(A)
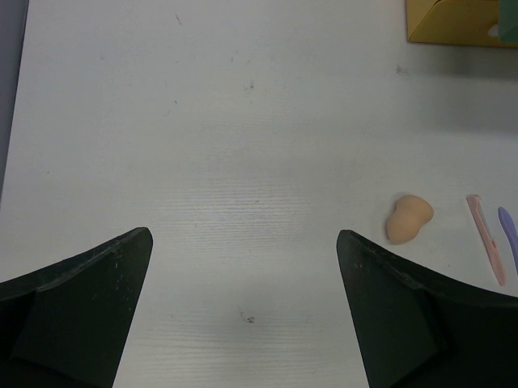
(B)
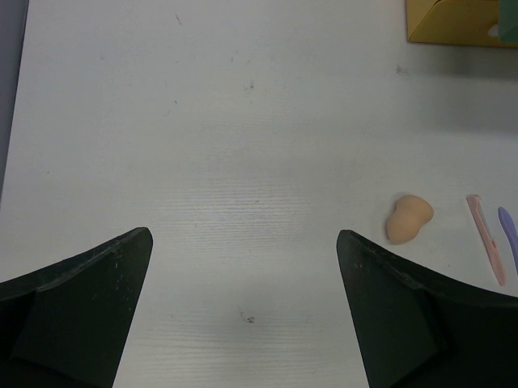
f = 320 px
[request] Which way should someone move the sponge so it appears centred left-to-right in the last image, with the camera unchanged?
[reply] Left.
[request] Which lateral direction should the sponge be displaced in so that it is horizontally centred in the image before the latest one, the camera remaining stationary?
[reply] Left.
